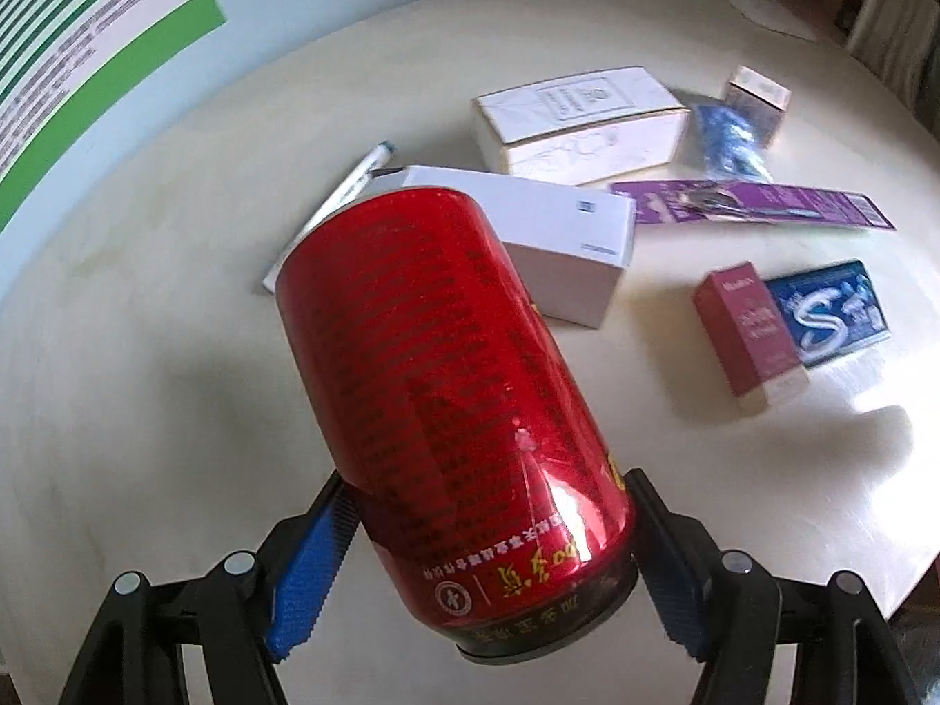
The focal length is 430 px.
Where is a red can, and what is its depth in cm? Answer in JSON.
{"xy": [466, 443], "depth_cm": 8.0}
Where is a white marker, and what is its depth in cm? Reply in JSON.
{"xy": [347, 190], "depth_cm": 24.4}
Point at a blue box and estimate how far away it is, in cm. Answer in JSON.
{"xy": [830, 306], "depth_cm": 17.2}
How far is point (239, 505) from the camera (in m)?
0.193
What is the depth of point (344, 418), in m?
0.086
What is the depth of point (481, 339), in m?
0.085
